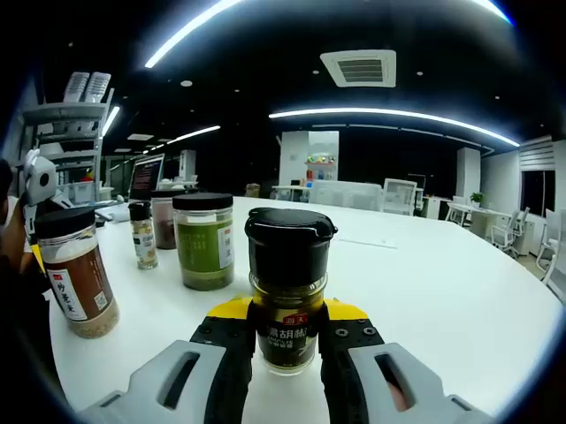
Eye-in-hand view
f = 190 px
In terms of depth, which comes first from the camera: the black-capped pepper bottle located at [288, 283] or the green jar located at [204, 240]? black-capped pepper bottle
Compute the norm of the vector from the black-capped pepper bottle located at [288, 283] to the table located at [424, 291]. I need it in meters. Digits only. 0.25
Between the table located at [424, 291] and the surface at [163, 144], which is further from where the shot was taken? surface at [163, 144]
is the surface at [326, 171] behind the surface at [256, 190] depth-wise No
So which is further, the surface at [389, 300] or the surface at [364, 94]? surface at [364, 94]
